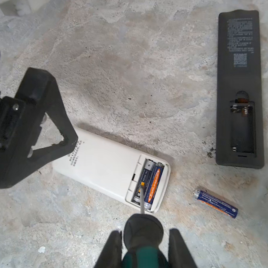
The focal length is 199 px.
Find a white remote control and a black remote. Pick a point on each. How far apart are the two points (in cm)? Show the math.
White remote control: at (106, 164), depth: about 22.1 cm
Black remote: at (240, 84), depth: about 21.6 cm
Gap across the image: about 16.8 cm
Depth gap = 22.1 - 21.6 = 0.5 cm
Total distance = sqrt(gap across the image^2 + depth gap^2) = sqrt(16.8^2 + 0.5^2) = 16.8 cm
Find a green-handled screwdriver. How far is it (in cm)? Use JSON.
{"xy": [142, 247], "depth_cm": 7.6}
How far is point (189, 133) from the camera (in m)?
0.228
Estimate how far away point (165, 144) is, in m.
0.231
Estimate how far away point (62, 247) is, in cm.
22.6
